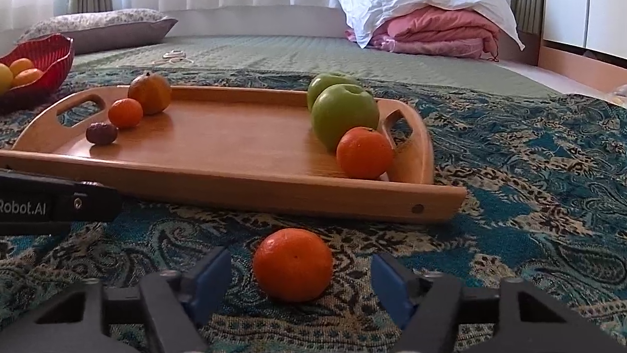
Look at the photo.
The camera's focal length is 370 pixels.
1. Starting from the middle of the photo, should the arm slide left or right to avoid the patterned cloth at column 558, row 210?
left
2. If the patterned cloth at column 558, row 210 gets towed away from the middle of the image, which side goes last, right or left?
left
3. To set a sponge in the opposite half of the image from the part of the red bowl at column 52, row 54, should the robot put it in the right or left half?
right
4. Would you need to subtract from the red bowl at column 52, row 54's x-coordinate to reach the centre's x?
no
